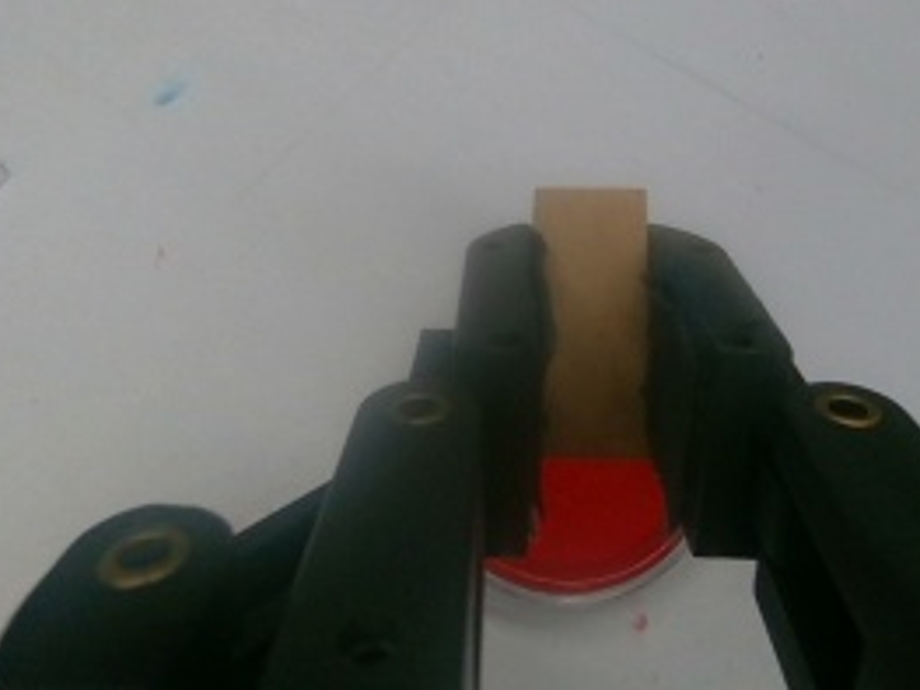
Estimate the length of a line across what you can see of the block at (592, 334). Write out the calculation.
Actual size: about 3.6 cm
Endpoints: (590, 190), (594, 452)
Size in the image = sqrt((594 - 590)^2 + (452 - 190)^2) = 262 px
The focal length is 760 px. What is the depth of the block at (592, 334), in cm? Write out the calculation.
Depth = focal length * actual size / size in the image = 760 * 3.6 / 262 = 10.4 cm
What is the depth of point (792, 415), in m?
0.073
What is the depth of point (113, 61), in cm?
25.1
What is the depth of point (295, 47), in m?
0.260
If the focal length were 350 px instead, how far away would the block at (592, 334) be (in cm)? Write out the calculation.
Depth = focal length * actual size / size in the image = 350 * 3.6 / 262 = 4.8 cm
